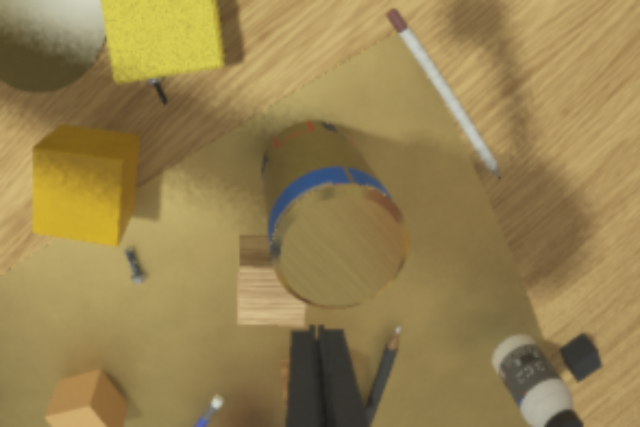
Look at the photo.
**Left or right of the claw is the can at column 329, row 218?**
right

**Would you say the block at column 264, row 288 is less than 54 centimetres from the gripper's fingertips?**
yes

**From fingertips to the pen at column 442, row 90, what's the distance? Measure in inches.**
10 inches

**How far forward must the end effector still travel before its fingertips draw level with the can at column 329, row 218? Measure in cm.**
12 centimetres

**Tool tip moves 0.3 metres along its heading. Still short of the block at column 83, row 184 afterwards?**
no

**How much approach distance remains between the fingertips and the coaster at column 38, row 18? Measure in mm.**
234 millimetres

